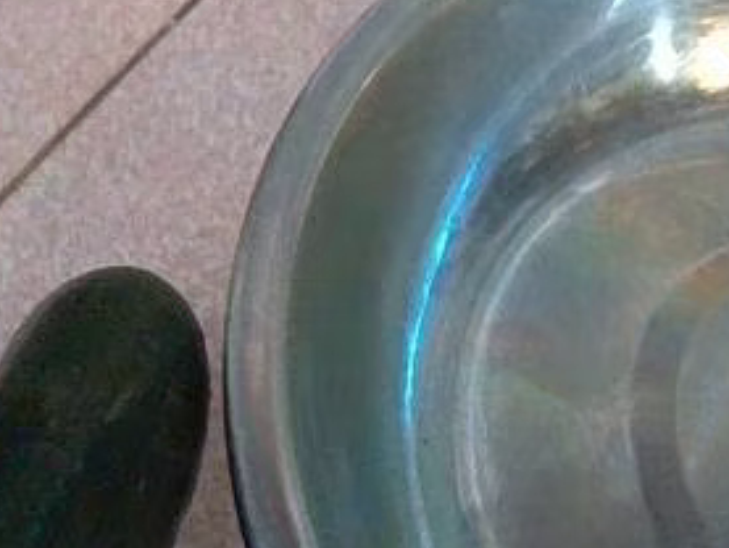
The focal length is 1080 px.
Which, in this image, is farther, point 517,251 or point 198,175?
point 198,175

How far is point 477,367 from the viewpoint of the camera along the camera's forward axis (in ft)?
0.432

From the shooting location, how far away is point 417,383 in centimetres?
12.6

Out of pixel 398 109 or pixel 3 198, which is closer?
pixel 398 109

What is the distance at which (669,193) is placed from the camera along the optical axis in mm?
149

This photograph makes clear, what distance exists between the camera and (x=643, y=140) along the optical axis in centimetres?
15.4

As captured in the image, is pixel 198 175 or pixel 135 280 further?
pixel 198 175

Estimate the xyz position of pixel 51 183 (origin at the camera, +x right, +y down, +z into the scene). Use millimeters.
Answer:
(-46, -13, 163)

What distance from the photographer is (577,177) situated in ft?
0.487

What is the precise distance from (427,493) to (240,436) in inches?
1.21

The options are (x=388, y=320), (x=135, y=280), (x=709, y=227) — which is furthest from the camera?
(x=709, y=227)

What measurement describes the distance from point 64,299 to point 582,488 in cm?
6.4

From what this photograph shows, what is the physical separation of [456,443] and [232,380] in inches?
1.31

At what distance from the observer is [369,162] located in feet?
0.404

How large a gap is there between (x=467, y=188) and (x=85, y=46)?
0.255 ft

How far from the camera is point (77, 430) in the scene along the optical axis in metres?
0.074

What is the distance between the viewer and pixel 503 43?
139 mm

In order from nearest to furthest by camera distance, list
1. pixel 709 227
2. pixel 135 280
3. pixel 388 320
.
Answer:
pixel 135 280 → pixel 388 320 → pixel 709 227

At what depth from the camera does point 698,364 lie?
134 mm

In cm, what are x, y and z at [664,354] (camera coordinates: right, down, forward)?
(3.9, 1.1, 13.5)

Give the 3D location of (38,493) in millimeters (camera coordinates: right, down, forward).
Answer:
(-20, 14, 69)

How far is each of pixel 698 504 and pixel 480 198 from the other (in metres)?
0.048

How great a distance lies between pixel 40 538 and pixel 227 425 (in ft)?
0.128
